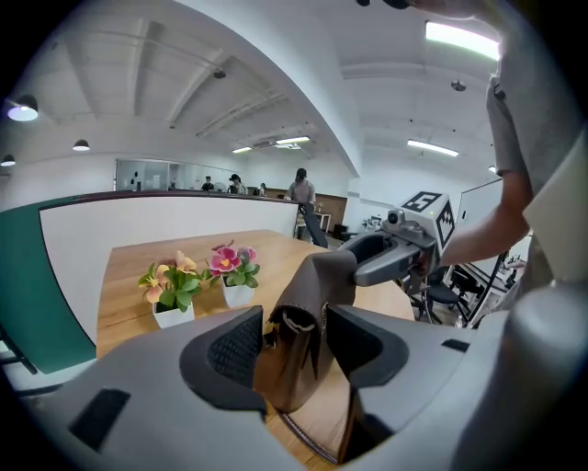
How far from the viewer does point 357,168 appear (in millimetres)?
3457

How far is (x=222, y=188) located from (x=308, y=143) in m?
4.09

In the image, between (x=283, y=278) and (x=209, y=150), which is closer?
(x=283, y=278)

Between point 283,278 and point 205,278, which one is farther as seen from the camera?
point 283,278

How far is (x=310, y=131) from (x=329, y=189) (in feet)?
6.61

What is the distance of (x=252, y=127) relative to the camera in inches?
155.98

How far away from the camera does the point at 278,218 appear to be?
1291 mm

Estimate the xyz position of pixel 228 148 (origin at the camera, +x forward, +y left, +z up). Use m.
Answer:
(5.638, 3.157, 4.193)

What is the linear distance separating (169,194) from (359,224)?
15.024 feet

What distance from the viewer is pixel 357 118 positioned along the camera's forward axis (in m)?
2.57

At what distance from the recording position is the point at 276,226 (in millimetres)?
1285

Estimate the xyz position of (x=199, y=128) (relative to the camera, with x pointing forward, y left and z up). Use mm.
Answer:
(3956, 3667, 4189)

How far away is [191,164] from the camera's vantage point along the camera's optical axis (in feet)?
15.70

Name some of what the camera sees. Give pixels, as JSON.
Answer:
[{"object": "backpack", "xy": [299, 363]}]

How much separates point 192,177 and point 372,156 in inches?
281.87

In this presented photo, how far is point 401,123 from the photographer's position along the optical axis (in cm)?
225.4

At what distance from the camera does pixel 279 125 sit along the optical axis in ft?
12.19

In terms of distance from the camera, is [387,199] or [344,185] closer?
[387,199]
